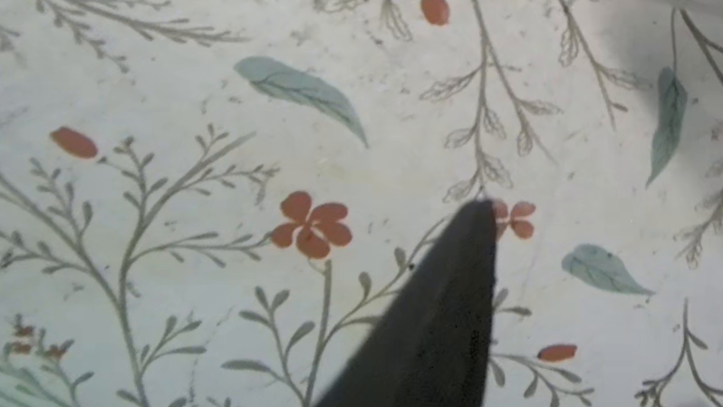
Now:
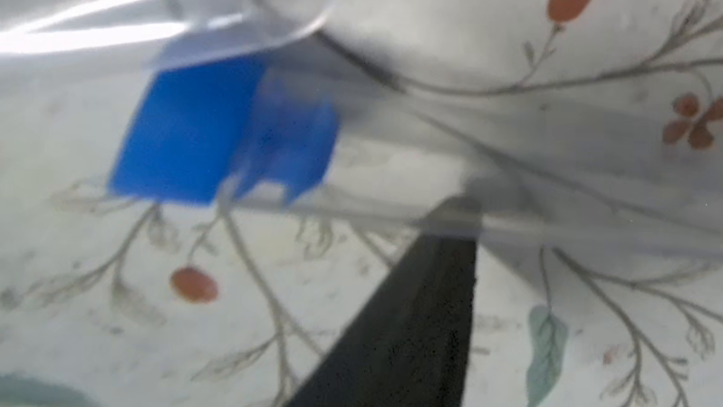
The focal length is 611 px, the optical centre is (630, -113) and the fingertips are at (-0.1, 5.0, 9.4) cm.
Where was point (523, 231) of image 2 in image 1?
out of view
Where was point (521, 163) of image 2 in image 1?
out of view
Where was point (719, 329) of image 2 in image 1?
out of view
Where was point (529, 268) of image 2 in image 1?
[662, 29]
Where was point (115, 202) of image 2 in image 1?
out of view
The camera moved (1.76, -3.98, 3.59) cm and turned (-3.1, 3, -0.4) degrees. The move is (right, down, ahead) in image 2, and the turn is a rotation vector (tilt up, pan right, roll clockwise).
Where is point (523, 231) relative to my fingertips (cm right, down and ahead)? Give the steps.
Match in image 1: out of view, so can't triangulate
Depth by eye ≈ 10.2 cm
Right of the camera ≈ -1.8 cm
Down from the camera ≈ 5.4 cm
Offset = (right, down, depth) - fingertips = (-1.8, 5.4, 10.2) - (-0.1, 5.0, 9.4) = (-1.7, 0.4, 0.8) cm
Between the fingers? maybe
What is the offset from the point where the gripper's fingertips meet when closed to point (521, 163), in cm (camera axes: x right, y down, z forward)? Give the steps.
Match in image 1: out of view, so can't triangulate
Depth by eye ≈ 9.6 cm
Right of the camera ≈ -1.7 cm
Down from the camera ≈ 4.0 cm
Offset = (right, down, depth) - fingertips = (-1.7, 4.0, 9.6) - (-0.1, 5.0, 9.4) = (-1.6, -1.0, 0.2) cm
Between the fingers? maybe
